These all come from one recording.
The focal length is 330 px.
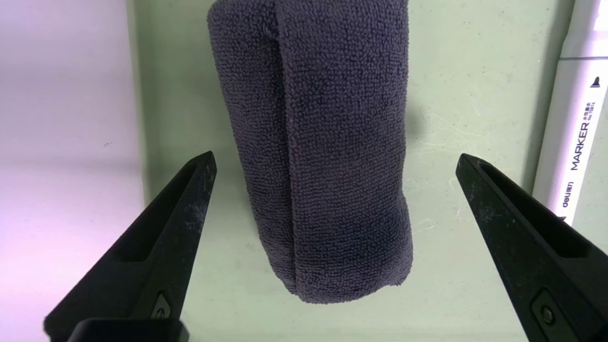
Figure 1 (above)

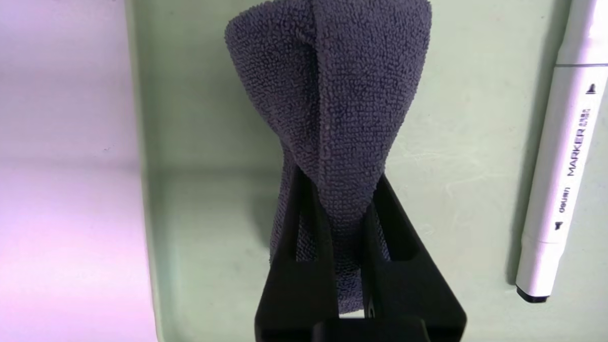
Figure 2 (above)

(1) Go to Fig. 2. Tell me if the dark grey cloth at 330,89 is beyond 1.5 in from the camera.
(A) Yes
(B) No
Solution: A
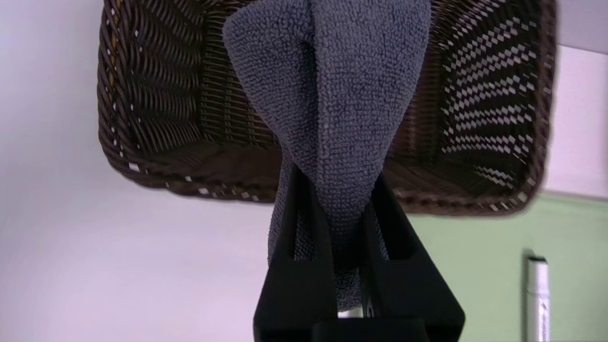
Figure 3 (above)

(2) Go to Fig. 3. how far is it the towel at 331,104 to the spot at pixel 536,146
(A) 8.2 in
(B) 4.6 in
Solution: A
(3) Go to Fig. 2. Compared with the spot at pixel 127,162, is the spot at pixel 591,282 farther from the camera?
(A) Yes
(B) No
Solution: A
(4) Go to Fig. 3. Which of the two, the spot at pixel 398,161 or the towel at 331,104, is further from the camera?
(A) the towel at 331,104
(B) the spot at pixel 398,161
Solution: B
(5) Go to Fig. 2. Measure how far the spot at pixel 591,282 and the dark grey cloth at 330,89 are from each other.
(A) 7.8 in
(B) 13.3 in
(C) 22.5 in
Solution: A
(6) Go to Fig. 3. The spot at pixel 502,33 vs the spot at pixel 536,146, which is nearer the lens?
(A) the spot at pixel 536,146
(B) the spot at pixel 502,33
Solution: A
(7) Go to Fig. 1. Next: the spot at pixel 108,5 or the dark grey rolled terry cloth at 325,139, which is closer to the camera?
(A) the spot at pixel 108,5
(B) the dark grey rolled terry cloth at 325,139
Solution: B
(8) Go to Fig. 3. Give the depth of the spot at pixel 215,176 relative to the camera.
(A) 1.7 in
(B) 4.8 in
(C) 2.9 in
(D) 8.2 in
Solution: D
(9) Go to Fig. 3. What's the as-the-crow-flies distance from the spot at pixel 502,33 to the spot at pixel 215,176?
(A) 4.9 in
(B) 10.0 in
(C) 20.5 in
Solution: B
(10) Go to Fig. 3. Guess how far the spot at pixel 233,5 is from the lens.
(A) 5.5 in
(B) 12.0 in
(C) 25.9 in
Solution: B
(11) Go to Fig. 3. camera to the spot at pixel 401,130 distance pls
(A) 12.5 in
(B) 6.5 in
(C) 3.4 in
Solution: A
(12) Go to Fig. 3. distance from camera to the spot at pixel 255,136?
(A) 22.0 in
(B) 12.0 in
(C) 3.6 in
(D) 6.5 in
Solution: B
